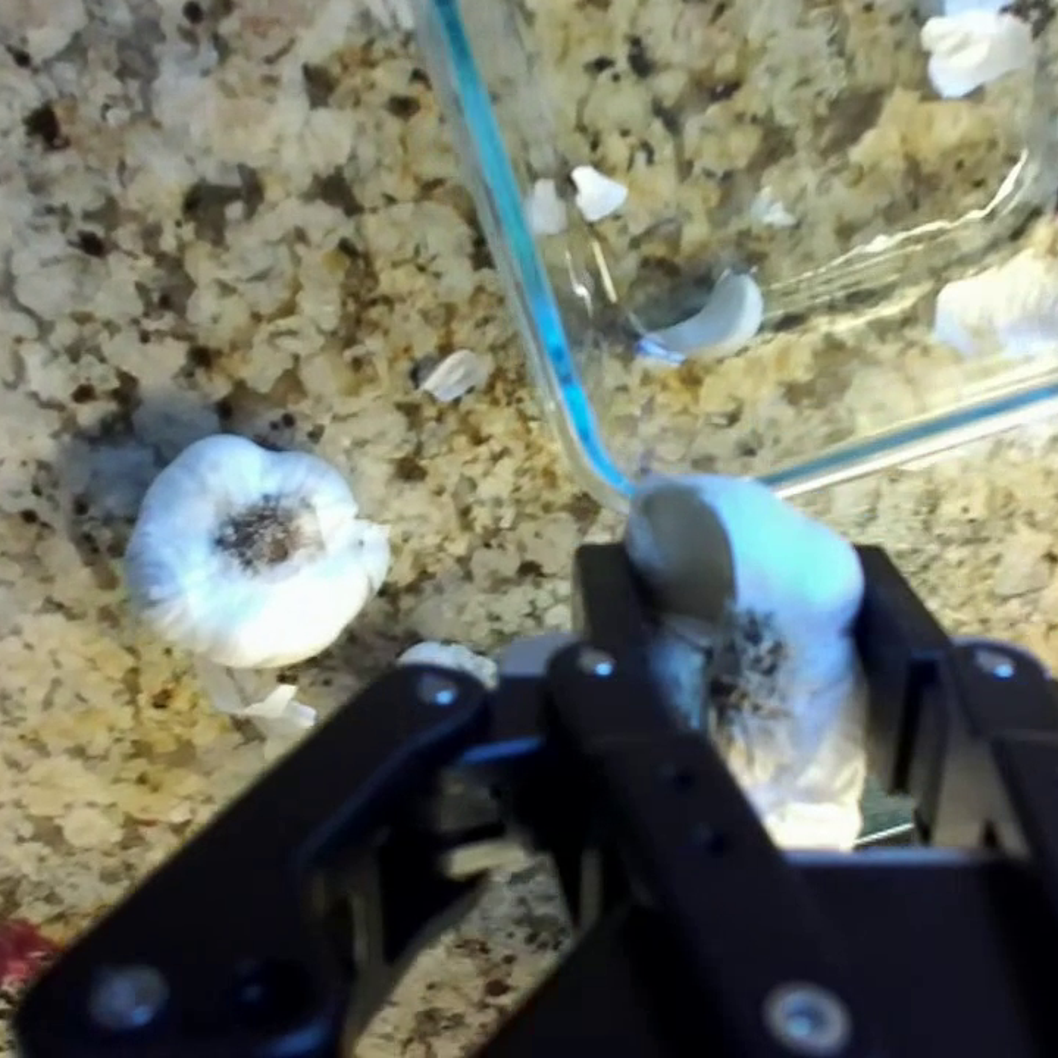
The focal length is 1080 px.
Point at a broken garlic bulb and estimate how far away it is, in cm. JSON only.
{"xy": [257, 560], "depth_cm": 26.7}
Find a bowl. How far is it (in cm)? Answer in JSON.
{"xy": [883, 222], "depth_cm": 28.1}
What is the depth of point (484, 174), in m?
0.270
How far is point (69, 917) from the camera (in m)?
0.360
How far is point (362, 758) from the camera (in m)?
0.107
